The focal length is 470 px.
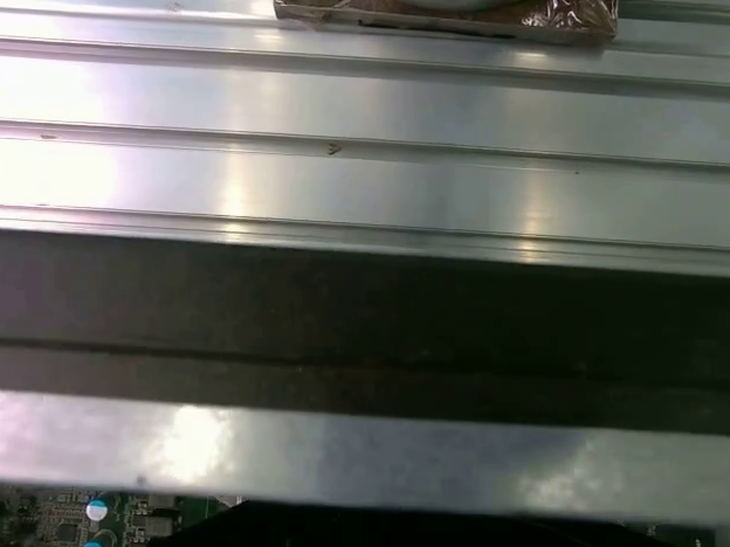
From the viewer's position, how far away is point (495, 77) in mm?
222

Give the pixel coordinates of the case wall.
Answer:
(362,331)

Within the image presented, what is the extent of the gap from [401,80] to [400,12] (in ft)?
0.096

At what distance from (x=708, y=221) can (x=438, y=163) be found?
0.130 meters

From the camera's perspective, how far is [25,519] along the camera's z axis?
17.2 cm

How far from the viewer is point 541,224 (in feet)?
0.718

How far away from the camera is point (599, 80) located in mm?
223

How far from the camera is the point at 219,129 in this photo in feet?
0.712

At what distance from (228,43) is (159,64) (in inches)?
1.35

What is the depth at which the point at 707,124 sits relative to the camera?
22.3 centimetres

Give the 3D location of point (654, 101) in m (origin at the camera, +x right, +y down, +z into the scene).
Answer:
(0.139, -0.083, 0.223)

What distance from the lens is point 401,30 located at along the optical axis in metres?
0.222

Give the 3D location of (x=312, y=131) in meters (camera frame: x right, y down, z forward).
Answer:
(-0.025, -0.067, 0.218)

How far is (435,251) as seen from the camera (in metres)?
0.216

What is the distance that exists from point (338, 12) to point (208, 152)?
0.290ft
